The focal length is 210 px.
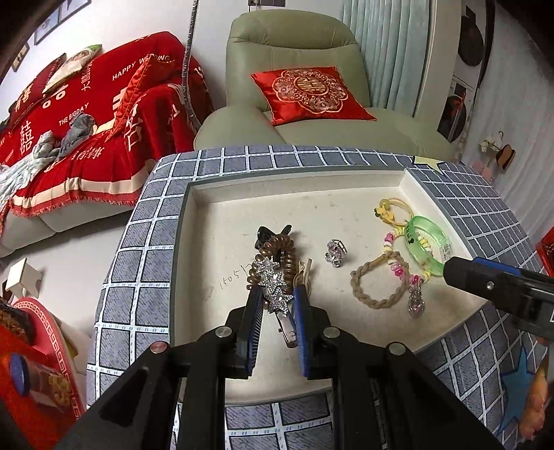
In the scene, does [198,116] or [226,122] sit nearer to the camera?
[226,122]

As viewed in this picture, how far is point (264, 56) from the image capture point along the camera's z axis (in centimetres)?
75.9

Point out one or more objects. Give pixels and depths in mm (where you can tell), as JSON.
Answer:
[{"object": "pendant", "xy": [416, 301], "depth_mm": 160}, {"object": "small silver charm", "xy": [335, 252], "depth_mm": 171}, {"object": "green armchair", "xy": [312, 114], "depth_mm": 666}, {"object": "silver star hair clip", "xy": [274, 284], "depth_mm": 144}, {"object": "cream tray", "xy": [180, 242], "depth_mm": 172}, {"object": "brown spiral hair tie", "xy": [277, 249]}]

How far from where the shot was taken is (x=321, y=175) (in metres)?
0.243

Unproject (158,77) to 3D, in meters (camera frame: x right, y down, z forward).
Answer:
(-0.498, -0.659, 0.589)

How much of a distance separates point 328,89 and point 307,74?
4.74 inches

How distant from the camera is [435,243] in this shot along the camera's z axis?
209 mm

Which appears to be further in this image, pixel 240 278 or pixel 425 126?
pixel 425 126

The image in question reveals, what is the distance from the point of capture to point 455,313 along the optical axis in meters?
0.151

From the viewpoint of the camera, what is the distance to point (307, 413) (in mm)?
112

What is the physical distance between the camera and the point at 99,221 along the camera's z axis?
94.0 cm

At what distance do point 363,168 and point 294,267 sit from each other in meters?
0.165

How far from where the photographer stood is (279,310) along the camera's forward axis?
0.130 metres

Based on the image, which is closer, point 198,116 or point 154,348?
point 154,348

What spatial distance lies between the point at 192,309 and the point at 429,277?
223mm

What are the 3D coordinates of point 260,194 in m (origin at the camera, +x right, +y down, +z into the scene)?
(-0.022, -0.049, 0.244)

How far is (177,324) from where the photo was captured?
0.410 feet

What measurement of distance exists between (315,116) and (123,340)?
79.1 cm
